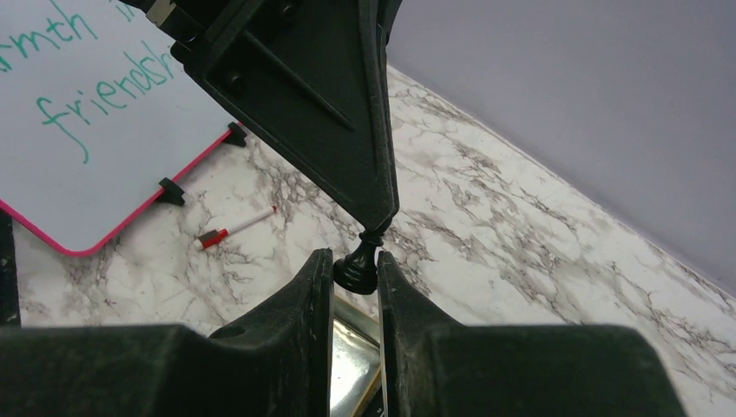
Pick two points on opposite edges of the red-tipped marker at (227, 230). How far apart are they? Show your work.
Actual span ≈ 11.1 cm
Edge pixels: (195, 245), (276, 208)
Apparent span = √((276 − 195)² + (245 − 208)²) = 89 px
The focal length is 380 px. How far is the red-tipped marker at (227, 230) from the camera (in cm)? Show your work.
Depth = focal length × actual span / apparent span = 380 × 11.1 / 89 = 47.4 cm
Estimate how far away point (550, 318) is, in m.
0.43
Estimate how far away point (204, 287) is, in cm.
42.4
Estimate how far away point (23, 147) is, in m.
0.39
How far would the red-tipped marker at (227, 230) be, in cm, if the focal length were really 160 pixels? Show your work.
Depth = focal length × actual span / apparent span = 160 × 11.1 / 89 = 20.0 cm
